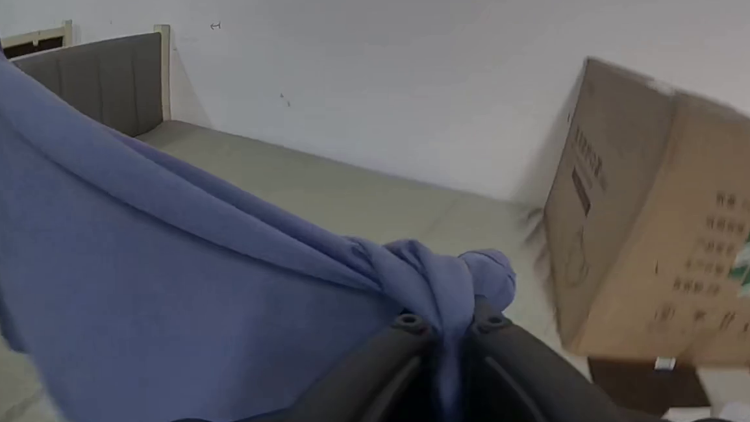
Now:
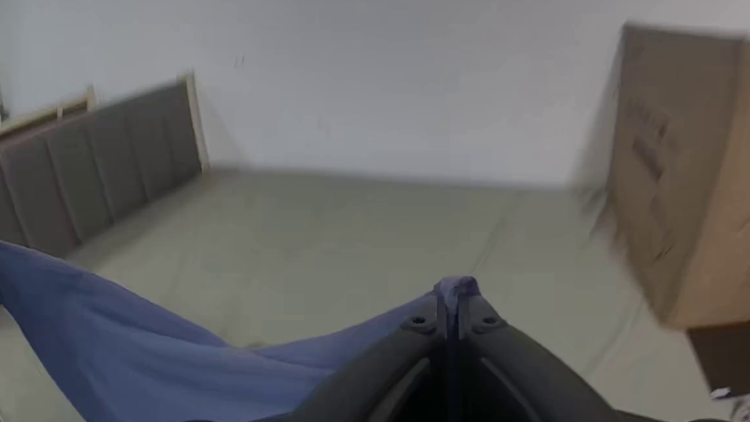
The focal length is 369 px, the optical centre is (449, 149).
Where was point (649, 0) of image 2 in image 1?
[618, 40]
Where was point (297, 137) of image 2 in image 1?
[259, 107]
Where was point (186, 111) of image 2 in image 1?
[157, 64]
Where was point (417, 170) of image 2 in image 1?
[367, 159]
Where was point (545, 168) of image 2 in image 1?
[488, 179]
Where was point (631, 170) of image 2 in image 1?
[566, 197]
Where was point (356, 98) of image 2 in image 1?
[321, 80]
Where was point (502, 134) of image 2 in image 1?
[453, 140]
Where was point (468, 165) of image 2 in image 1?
[416, 163]
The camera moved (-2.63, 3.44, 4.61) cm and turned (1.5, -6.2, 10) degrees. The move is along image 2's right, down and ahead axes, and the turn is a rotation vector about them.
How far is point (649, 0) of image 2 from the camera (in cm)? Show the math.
Match in image 1: (618, 40)
Lens distortion: too large to triangulate
Depth ≈ 89.4 cm
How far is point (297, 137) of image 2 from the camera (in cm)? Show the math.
Match in image 1: (259, 107)
Lens distortion: too large to triangulate
Depth ≈ 121.7 cm
